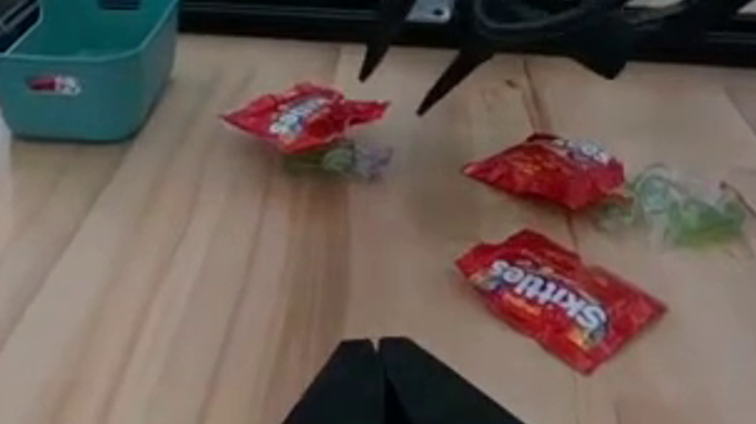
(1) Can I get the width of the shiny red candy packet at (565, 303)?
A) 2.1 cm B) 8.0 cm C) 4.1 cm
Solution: B
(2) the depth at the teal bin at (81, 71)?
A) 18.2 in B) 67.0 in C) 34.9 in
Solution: A
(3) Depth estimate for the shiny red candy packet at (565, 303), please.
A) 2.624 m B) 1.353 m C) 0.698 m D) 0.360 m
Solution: D
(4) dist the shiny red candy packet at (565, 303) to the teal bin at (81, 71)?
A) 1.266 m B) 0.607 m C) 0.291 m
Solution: C
